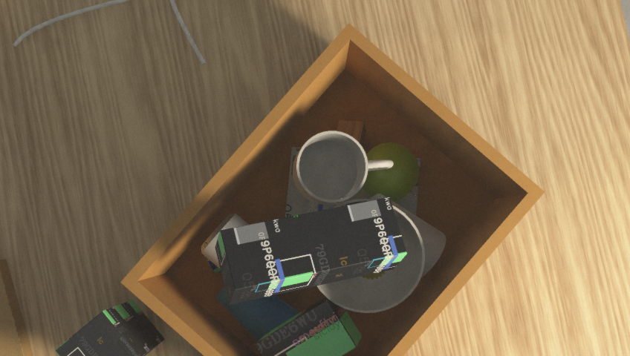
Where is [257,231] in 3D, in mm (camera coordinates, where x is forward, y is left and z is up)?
(1172, 64, -60)

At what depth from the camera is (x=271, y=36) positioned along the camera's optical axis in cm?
144.0

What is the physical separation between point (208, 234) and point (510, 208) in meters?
0.42

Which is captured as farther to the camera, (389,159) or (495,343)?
(495,343)

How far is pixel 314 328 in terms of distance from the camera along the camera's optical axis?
1260 mm

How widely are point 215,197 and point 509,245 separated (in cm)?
42.5

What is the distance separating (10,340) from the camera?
137.7 cm

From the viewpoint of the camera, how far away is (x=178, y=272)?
4.660 feet

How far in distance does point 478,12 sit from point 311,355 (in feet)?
1.74

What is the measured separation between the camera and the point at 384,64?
121.6 centimetres

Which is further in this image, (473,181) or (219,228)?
(473,181)

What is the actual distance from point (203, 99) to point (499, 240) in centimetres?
46.8

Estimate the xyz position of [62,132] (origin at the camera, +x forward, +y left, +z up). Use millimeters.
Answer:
(1433, 345, 63)

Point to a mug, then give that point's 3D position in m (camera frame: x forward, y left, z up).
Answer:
[333, 167], at (1.342, -0.023, 0.013)

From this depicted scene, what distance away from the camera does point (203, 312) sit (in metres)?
1.38

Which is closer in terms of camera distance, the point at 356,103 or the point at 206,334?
the point at 206,334

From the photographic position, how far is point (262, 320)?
4.435 feet

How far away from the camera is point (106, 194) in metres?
1.43
